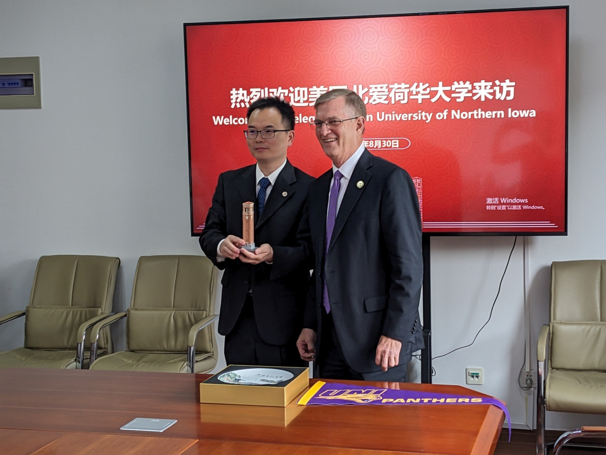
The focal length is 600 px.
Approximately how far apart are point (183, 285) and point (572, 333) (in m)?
2.22

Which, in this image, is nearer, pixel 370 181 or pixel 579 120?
pixel 370 181

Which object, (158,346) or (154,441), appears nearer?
(154,441)

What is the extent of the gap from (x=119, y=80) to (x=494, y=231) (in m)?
2.45

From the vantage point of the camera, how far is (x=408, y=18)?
328 centimetres

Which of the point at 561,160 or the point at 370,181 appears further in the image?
the point at 561,160

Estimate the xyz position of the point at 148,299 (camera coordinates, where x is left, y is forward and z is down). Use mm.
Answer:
(940, 3680, 438)

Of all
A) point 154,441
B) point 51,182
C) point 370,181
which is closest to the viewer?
point 154,441

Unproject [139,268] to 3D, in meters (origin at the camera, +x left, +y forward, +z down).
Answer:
(1.01, 3.74, 0.25)

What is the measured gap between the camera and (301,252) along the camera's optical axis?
7.88ft

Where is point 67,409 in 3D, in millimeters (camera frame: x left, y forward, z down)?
(623, 1599, 480)

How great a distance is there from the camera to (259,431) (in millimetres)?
1388

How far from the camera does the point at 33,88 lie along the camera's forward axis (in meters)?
3.90

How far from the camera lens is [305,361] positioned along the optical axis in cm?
249

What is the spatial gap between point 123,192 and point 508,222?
7.71 ft

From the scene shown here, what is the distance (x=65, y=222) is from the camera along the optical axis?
3953mm

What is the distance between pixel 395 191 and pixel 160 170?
2105mm

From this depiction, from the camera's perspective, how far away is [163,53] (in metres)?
3.75

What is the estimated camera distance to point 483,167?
3256mm

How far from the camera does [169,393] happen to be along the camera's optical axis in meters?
1.71

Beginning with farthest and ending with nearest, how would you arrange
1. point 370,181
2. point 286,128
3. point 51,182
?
1. point 51,182
2. point 286,128
3. point 370,181

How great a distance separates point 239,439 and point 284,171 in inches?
58.4

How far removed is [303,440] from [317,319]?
907 mm
